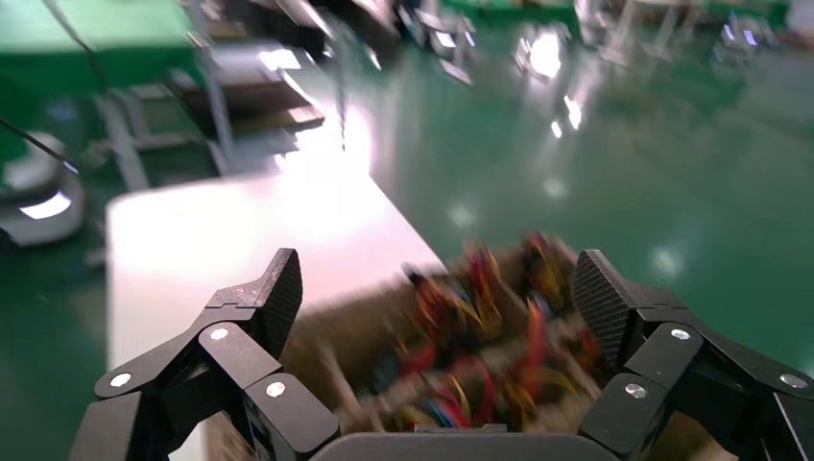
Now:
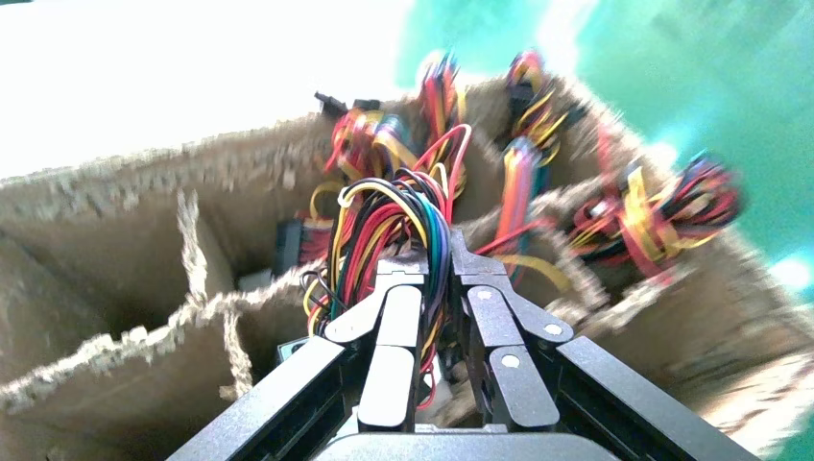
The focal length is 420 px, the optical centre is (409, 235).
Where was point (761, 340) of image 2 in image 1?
hidden
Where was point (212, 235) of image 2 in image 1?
[337, 366]
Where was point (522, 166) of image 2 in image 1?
[541, 314]
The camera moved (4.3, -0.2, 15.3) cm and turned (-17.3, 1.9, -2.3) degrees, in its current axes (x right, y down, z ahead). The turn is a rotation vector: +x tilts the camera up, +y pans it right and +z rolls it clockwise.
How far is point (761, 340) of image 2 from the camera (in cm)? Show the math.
Match in image 1: hidden, so can't triangulate
Depth ≈ 24.7 cm
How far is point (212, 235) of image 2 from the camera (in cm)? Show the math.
Match in image 1: (337, 366)
Lens distortion: small
Corrected for the turn = (337, 366) rotated by (17.3, -1.9, 2.3) degrees = (324, 232)
Disparity in x = 324 − 212 = 112 px
Pixels from centre = 324 − 409 = -85 px
Depth = (focal length × move right − pixels from centre × move ahead) ÷ disparity = (420 × 4.3 − (-85) × 15.3) ÷ 112 = (1806 − (-1300.5)) ÷ 112 = 3106.5 ÷ 112 = 27.7 cm
